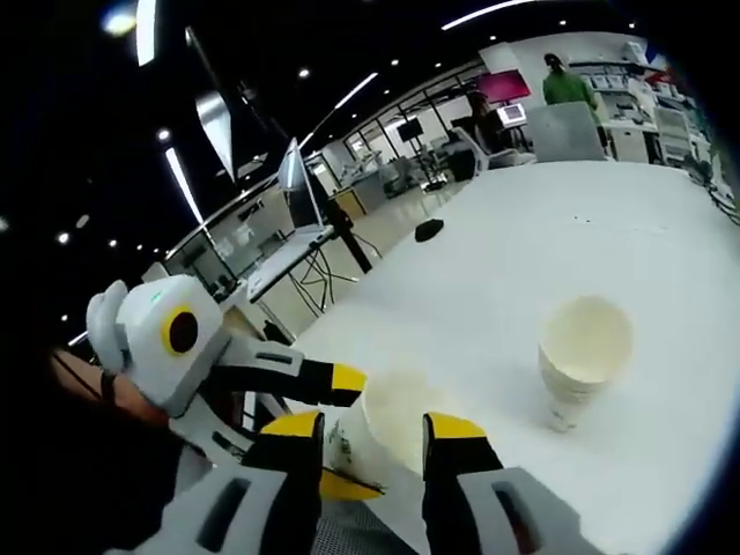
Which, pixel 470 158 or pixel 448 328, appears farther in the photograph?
pixel 470 158

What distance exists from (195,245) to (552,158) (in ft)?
21.157

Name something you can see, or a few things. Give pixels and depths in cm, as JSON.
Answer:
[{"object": "white table", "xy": [520, 249], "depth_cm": 39.5}]

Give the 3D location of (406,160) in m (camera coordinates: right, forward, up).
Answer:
(0.741, 4.622, 2.867)

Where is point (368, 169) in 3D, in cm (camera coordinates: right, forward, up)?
(-7.9, 486.9, 274.3)

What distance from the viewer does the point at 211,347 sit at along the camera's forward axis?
126mm

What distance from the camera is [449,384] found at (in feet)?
0.880

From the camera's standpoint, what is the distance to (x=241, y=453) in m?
0.103

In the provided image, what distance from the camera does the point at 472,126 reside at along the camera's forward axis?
1.568 m

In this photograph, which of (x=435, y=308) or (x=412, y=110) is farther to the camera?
(x=412, y=110)

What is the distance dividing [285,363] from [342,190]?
5171 millimetres

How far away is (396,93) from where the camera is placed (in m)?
3.789

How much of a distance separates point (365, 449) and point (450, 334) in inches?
9.94

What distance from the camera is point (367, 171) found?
4.888m

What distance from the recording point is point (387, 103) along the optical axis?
4079 millimetres

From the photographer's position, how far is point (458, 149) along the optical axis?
3191mm

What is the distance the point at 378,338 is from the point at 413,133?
4083 millimetres

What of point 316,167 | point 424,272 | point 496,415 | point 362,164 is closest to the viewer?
point 496,415
